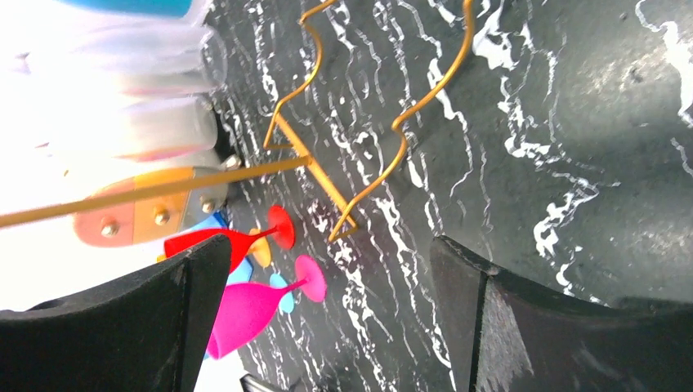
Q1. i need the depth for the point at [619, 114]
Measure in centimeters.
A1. 21.5 centimeters.

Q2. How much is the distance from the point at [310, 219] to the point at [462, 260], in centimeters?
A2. 40.2 centimeters.

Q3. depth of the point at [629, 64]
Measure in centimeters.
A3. 20.6 centimeters.

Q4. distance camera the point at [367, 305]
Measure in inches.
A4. 17.9 inches.

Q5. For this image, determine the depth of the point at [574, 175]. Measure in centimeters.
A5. 24.2 centimeters.

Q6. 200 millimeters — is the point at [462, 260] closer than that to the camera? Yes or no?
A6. Yes.

